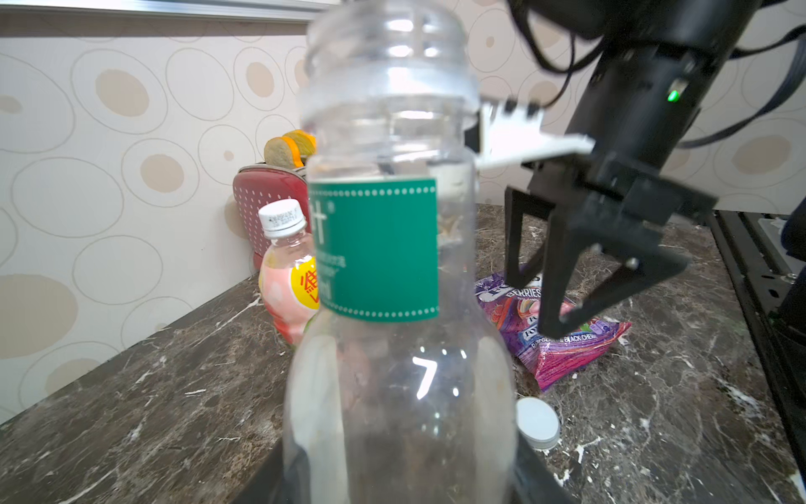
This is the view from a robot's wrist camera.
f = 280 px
- For a time-of-flight sensor at the lens, would the yellow-red label at <303, 271> or the green label at <373, 221> return its echo earlier? Answer the yellow-red label at <303, 271> or the green label at <373, 221>.
= the green label
- If the only one of the green label at <373, 221> and the yellow-red label at <303, 271> left unmoved is the one nearest the lens, is the yellow-red label at <303, 271> left unmoved?
= no
- Pulling the white cap at <281, 216> toward the side edge of the photo it's closest to: right or left?
= left
